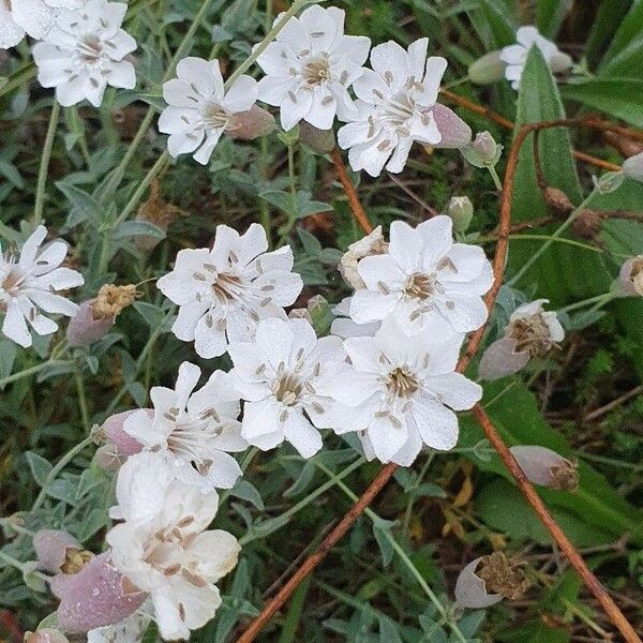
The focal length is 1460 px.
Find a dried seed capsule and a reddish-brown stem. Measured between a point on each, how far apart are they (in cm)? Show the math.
Dried seed capsule: pixel (547, 467), depth ≈ 24.6 cm
Reddish-brown stem: pixel (556, 528), depth ≈ 23.4 cm
Offset across the image ≈ 0.9 cm
Depth offset = 24.6 - 23.4 = 1.2 cm
Total distance = √(offset across the image² + depth offset²) = √(0.9² + 1.2²) = 1.5 cm
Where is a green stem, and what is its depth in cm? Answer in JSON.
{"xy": [45, 164], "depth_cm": 26.1}
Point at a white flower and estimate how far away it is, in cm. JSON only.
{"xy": [403, 391], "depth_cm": 22.2}
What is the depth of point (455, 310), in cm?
22.4
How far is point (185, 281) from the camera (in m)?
0.231
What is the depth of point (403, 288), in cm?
22.0
